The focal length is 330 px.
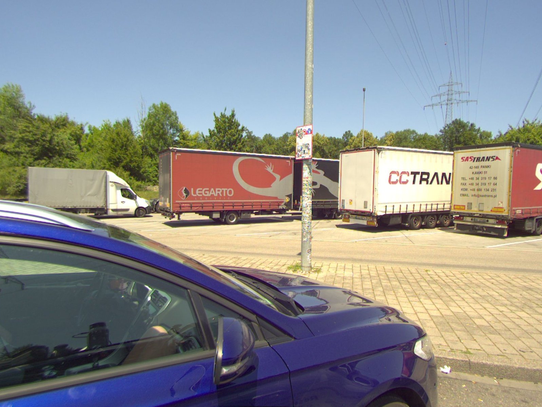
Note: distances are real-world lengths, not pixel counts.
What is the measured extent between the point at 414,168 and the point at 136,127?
3877cm

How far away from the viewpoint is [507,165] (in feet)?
47.1

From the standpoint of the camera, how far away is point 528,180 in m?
15.5

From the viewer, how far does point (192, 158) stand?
58.1 ft

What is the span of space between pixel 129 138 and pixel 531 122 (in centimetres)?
4743

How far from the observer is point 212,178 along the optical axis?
60.3 ft

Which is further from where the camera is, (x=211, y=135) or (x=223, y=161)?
(x=211, y=135)

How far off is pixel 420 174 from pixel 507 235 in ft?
15.4

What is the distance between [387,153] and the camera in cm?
1631

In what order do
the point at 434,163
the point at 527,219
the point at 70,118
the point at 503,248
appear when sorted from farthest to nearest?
the point at 70,118 > the point at 434,163 > the point at 527,219 > the point at 503,248

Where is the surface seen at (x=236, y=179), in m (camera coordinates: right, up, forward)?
(-1.98, 1.33, 19.19)

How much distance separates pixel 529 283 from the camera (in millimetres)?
5863

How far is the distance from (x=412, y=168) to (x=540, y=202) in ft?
19.3

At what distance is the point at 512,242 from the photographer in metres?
13.1

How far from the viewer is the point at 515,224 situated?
15697mm

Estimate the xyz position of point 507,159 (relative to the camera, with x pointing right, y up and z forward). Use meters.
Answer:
(10.02, 1.78, 14.40)

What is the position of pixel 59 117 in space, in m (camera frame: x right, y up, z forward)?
(-27.92, 10.89, 43.32)

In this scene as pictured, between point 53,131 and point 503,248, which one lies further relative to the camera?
point 53,131

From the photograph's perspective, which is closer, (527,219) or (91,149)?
(527,219)

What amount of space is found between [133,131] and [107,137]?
858 centimetres

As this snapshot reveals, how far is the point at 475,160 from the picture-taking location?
51.2 ft

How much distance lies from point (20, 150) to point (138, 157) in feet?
40.2

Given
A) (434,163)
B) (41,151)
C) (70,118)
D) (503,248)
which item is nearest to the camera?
(503,248)
